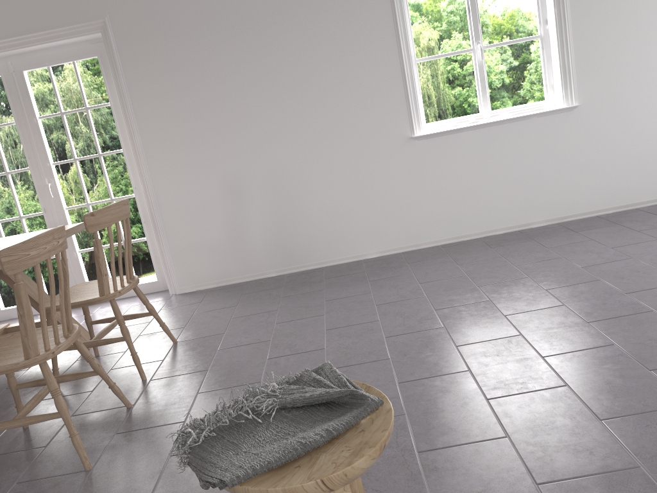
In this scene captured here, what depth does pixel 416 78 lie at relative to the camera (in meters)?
4.32

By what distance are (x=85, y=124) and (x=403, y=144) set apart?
8.04ft

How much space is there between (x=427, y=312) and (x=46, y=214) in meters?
3.20

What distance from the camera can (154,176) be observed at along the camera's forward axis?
429 cm

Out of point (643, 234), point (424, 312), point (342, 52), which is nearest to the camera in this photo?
point (424, 312)

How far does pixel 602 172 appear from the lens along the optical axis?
4.32 metres

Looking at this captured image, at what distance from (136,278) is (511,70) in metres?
3.13

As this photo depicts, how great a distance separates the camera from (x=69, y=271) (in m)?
4.64

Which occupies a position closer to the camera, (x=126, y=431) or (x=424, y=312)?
(x=126, y=431)

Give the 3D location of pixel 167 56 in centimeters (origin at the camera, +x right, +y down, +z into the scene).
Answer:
(-116, -137, 410)

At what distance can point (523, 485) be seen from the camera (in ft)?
5.38

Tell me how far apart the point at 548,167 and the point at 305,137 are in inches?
72.8

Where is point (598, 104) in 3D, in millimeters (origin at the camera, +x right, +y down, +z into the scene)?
(1994, -1050, 4204)

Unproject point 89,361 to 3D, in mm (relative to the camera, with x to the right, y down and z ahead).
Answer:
(-1051, 507, 2503)

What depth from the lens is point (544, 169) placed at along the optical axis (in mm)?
4308

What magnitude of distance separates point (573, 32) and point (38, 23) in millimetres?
3824

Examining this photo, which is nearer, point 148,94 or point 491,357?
point 491,357

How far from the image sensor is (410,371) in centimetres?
246

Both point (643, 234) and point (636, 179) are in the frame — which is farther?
point (636, 179)

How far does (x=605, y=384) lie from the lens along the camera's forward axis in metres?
2.07

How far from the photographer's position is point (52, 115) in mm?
4372

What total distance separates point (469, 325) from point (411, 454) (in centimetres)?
106

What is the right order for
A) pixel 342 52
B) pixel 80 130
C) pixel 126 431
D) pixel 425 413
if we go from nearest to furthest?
pixel 425 413
pixel 126 431
pixel 342 52
pixel 80 130
